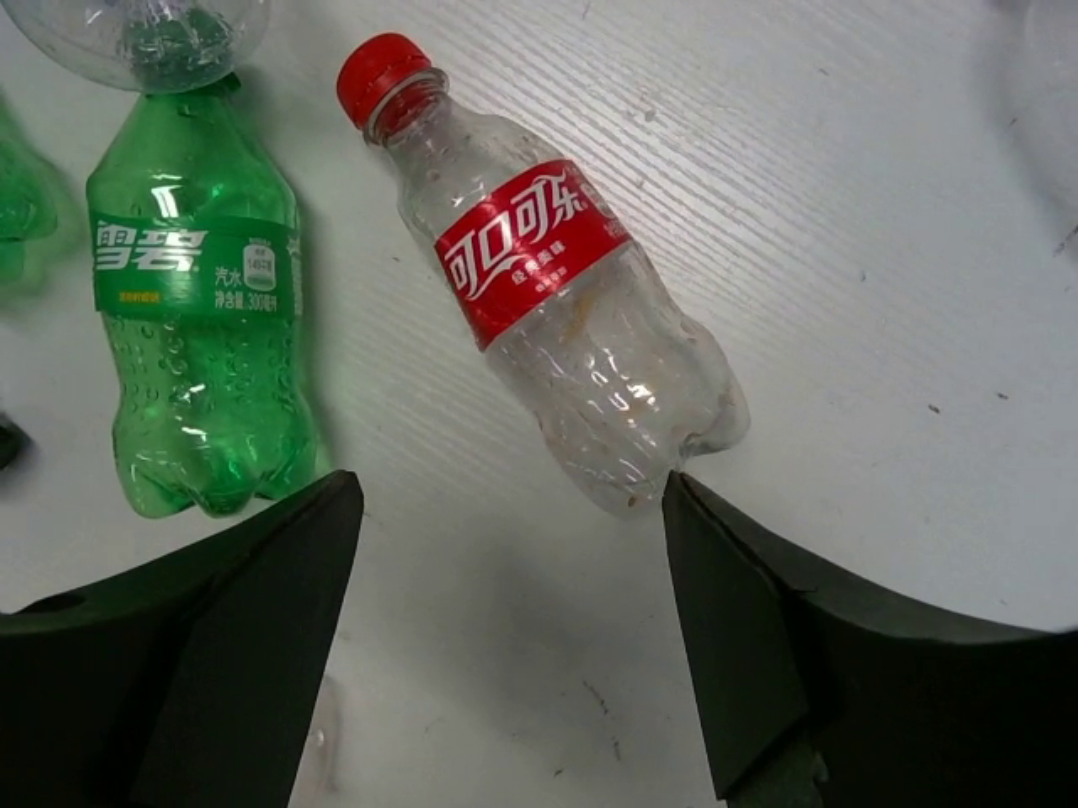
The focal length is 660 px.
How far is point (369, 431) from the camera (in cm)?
25.0
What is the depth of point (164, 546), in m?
0.268
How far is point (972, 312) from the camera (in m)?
0.218
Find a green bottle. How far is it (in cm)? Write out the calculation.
Pixel: (192, 206)
Edge pixels: (183, 95), (217, 516)
Size in the image = √((217 − 183)² + (516 − 95)²) = 422 px
Actual size ≈ 13.3 cm
Distance = focal length × actual size / size in the image = 660 × 13.3 / 422 = 20.8 cm
